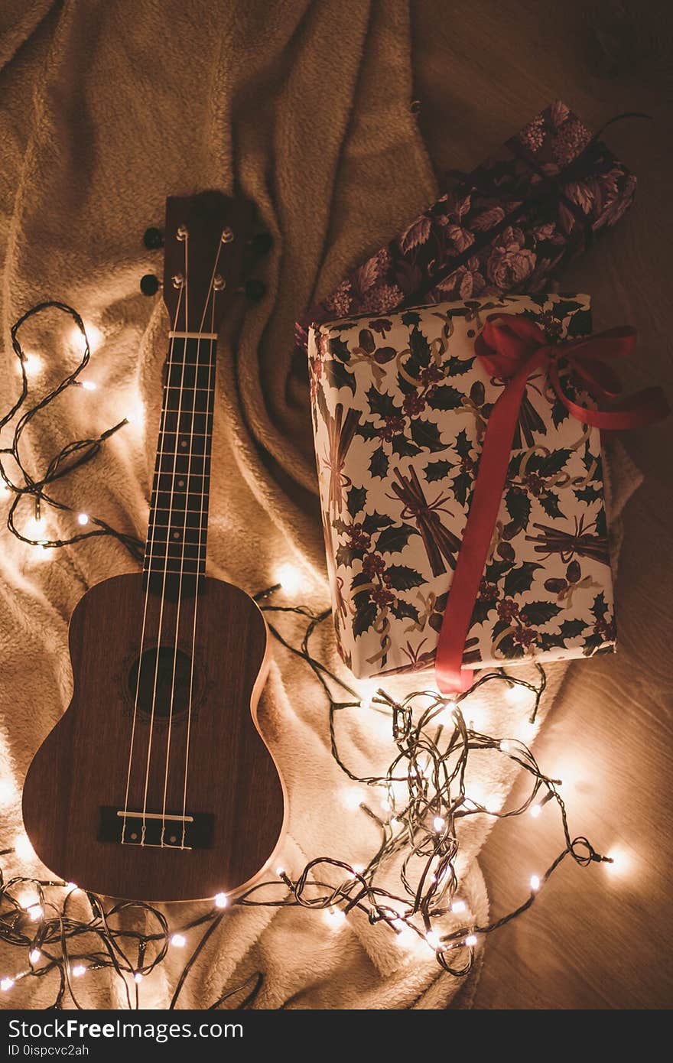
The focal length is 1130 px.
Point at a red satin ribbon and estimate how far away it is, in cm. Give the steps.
Pixel: (515, 365)
Opposite edges: (438, 687), (582, 339)
Size in pixels = sqrt((582 - 438)^2 + (687 - 339)^2) = 377 px
True size ≈ 26.8 cm
Distance from the camera = focal length * true size / size in pixels = 1130 * 26.8 / 377 = 80.3 cm
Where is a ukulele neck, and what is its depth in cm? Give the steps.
Pixel: (183, 466)
Opposite edges: (172, 592), (191, 333)
Size in pixels = sqrt((191 - 172)^2 + (592 - 333)^2) = 260 px
True size ≈ 19.9 cm
Distance from the camera = focal length * true size / size in pixels = 1130 * 19.9 / 260 = 86.5 cm
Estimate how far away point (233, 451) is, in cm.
92.5
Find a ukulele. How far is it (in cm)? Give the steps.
Pixel: (167, 649)
Opposite edges: (146, 899), (209, 193)
Size in pixels = sqrt((209 - 146)^2 + (899 - 193)^2) = 709 px
True size ≈ 53.0 cm
Distance from the camera = focal length * true size / size in pixels = 1130 * 53.0 / 709 = 84.5 cm
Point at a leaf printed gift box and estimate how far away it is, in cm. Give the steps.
Pixel: (430, 482)
Opposite edges: (420, 310), (496, 664)
Size in pixels = sqrt((496 - 420)^2 + (664 - 310)^2) = 362 px
True size ≈ 26.1 cm
Distance from the camera = focal length * true size / size in pixels = 1130 * 26.1 / 362 = 81.5 cm
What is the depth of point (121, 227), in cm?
93.6
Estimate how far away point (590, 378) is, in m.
0.802
